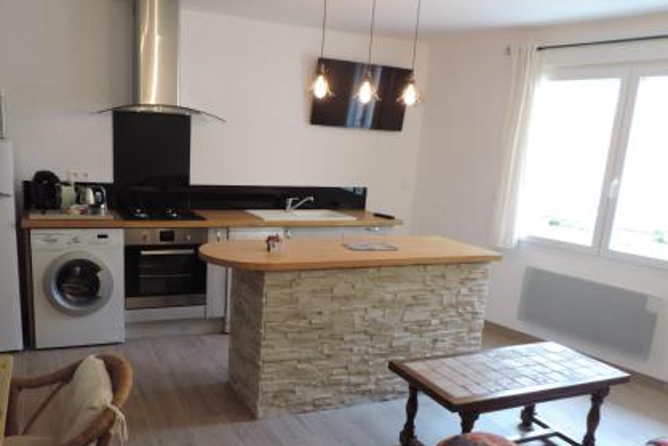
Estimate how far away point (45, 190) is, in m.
4.117
